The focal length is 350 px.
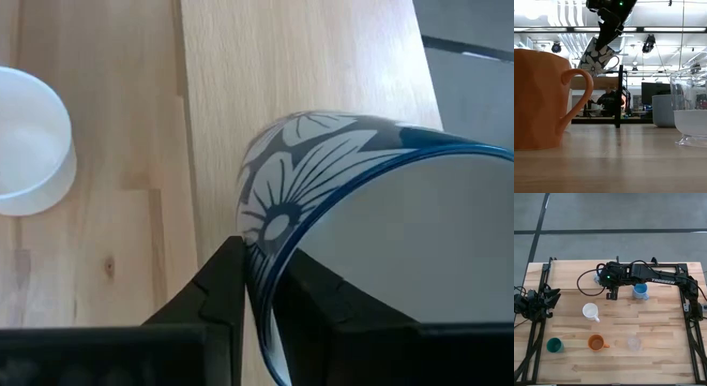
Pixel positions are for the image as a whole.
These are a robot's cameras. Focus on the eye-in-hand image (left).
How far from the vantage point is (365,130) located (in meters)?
0.10

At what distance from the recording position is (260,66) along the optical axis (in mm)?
219

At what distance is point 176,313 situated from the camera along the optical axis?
60mm

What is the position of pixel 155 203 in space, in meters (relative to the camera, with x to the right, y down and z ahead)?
(-0.094, 0.009, 0.318)

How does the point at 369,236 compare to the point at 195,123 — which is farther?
the point at 195,123

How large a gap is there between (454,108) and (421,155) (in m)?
2.09

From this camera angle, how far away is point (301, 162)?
0.330ft

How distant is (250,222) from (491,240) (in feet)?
0.28

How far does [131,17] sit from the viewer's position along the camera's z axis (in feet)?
1.14

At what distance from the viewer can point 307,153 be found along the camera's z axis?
10.2cm

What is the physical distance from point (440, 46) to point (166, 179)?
6.889ft

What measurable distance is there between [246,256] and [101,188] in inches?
9.70

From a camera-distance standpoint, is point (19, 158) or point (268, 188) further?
point (19, 158)

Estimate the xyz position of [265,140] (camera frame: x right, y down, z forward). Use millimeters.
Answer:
(3, -19, 128)

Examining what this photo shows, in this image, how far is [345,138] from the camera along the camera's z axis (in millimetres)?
100

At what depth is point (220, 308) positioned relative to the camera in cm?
6.3

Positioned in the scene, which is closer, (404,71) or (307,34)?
(307,34)

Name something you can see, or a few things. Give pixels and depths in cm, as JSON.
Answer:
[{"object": "shelf", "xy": [297, 64], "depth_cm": 23.1}]
